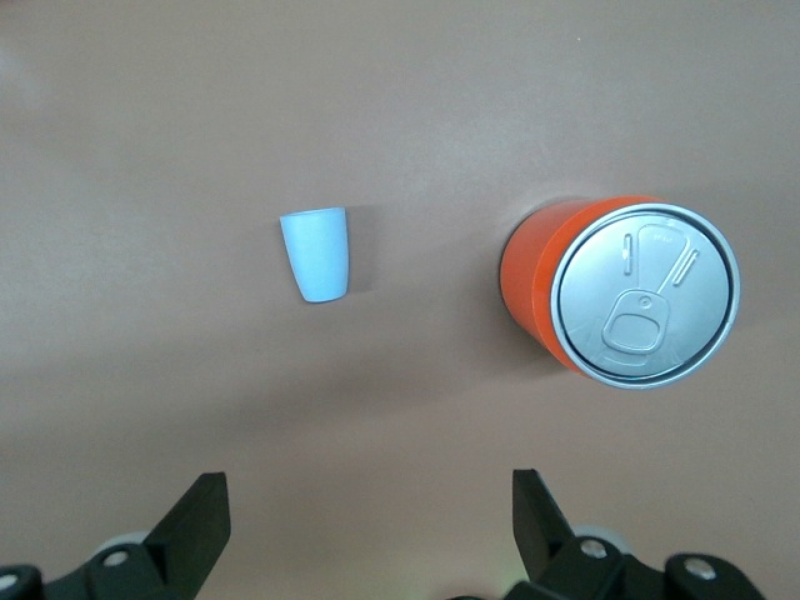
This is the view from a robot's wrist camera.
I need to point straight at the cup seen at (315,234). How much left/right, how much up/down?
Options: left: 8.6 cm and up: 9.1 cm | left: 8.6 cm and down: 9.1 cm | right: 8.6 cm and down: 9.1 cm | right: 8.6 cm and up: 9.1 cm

left: 8.6 cm and up: 9.1 cm

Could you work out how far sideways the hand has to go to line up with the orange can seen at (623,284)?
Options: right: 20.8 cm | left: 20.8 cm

right: 20.8 cm

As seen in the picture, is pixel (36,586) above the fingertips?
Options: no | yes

no

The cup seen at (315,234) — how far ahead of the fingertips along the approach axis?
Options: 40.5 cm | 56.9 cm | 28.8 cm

40.5 cm

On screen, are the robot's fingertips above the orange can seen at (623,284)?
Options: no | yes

no

